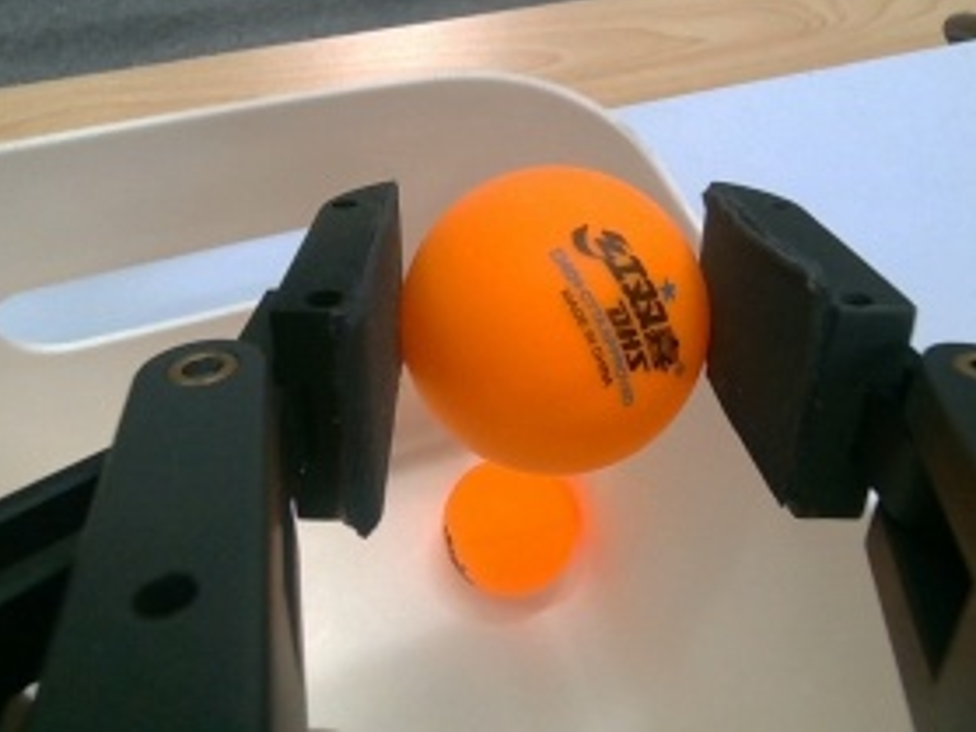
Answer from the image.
Give me the depth of the orange ball. Use cm. 9.8
Can I get the width of the orange ball, in cm? 4.4
